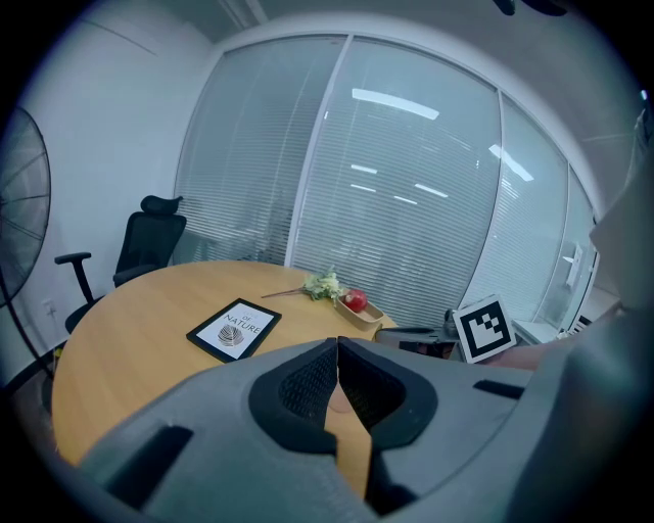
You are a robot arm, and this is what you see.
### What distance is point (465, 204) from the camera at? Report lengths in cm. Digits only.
65.5

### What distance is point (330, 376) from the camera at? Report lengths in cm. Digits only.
8.4

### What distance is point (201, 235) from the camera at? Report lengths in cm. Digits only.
88.5

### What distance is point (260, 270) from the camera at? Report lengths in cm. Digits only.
69.4

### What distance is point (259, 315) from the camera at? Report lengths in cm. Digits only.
39.9

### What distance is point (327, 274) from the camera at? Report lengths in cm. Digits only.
62.8

